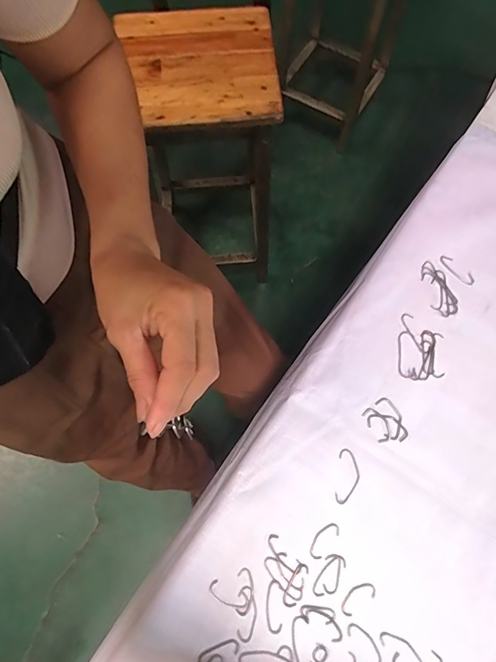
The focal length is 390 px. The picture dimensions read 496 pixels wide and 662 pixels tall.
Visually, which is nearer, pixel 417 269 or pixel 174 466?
pixel 417 269

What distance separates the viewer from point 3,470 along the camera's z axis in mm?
1095

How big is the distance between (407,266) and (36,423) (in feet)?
1.552

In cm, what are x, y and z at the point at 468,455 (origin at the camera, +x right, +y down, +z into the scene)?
(19.8, 11.2, 35.1)

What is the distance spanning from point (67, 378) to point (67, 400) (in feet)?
0.111

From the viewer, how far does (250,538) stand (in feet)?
1.082

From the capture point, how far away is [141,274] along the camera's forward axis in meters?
0.240

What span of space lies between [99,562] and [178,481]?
1.171 feet

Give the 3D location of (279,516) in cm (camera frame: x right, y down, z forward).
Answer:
(2.7, 15.9, 33.4)

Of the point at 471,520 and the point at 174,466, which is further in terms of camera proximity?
the point at 174,466

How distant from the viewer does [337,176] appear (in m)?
1.369

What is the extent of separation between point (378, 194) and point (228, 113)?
0.835 m

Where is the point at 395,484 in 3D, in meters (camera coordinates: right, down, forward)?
(0.129, 0.135, 0.343)

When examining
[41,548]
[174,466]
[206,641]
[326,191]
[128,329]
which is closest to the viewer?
[128,329]

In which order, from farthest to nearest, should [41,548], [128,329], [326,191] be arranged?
1. [326,191]
2. [41,548]
3. [128,329]

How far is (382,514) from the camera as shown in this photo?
33.5 centimetres

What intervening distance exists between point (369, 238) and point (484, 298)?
96.4cm

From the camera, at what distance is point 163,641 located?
1.015 ft

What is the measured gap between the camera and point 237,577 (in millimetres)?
322

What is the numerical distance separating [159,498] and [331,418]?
0.857 m

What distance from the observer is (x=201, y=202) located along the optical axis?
138.9 cm

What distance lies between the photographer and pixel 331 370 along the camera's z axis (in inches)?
14.69

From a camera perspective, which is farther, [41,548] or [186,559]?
[41,548]
